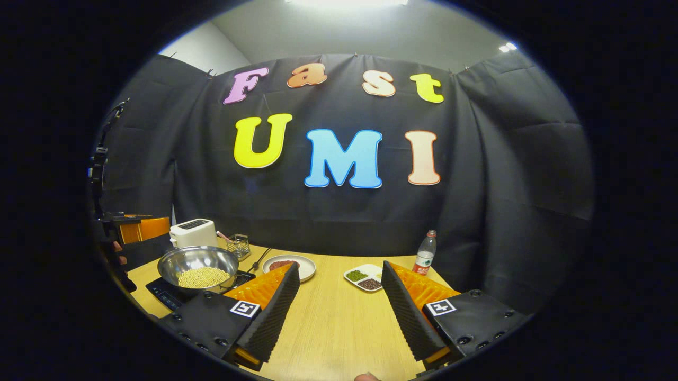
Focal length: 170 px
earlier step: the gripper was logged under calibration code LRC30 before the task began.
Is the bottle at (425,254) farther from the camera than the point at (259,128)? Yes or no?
no
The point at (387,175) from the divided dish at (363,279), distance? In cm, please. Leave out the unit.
50.8
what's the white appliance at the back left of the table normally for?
toasting bread
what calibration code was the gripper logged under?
it was logged under calibration code LRC30.
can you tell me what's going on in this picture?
a two-jawed gripper with orange and black fingers is over a wooden table with a metal bowl, dishes, a toaster and a bottle, in front of a black curtain with colourful letters on it.
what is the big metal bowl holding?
small pale yellow beans or grains
